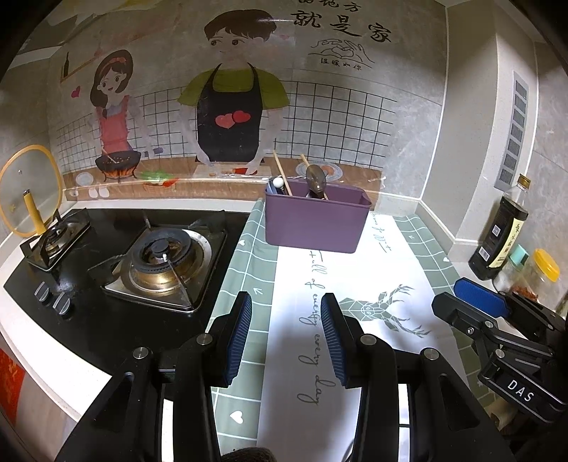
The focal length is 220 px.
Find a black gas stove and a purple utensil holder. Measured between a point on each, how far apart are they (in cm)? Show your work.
Black gas stove: at (129, 279), depth: about 30.4 cm
Purple utensil holder: at (300, 222), depth: about 38.6 cm
Gap across the image: about 31.4 cm
Depth gap = 38.6 - 30.4 = 8.2 cm
Straight-line distance = sqrt(gap across the image^2 + depth gap^2) = sqrt(31.4^2 + 8.2^2) = 32.5 cm
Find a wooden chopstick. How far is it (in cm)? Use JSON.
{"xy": [275, 154], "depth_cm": 49.9}
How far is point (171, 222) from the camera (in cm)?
45.6
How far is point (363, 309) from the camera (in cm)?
31.0
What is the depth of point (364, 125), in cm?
44.9
